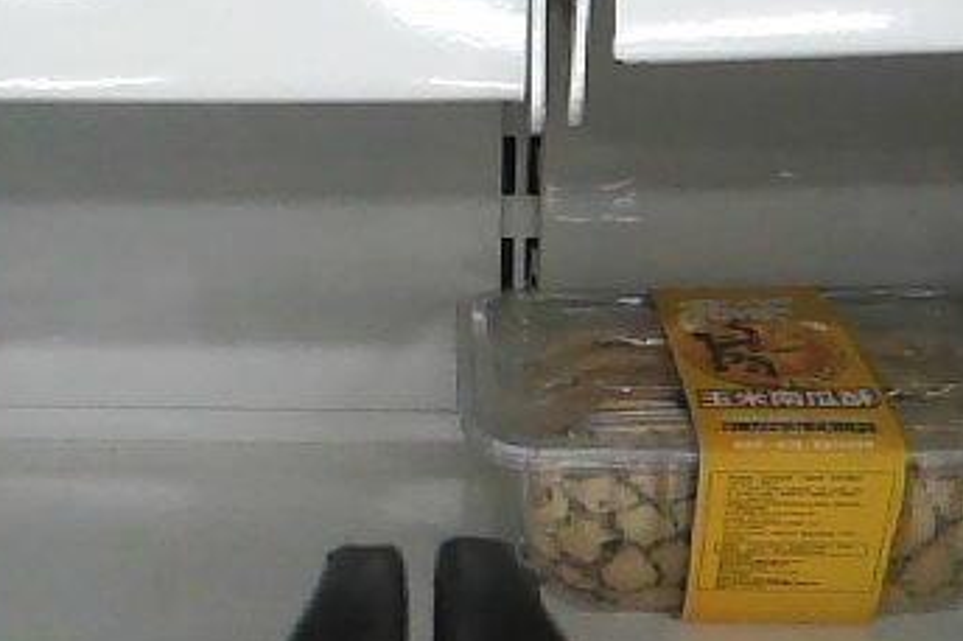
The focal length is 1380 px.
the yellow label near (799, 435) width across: 2.8 inches
